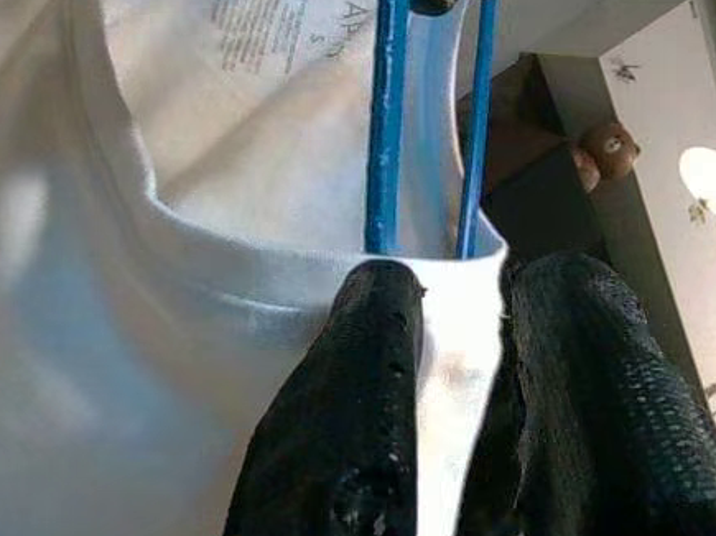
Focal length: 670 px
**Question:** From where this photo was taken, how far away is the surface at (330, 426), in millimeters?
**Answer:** Around 66 mm.

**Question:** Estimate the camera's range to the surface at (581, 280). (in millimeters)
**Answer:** Around 82 mm.

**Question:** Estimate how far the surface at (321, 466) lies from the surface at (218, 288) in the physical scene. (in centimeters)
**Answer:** Around 5.5 cm.

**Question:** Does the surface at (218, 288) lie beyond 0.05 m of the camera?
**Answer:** Yep.

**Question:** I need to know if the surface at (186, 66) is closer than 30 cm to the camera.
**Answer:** Yep.

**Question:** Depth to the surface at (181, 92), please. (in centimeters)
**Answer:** Around 20.5 cm.

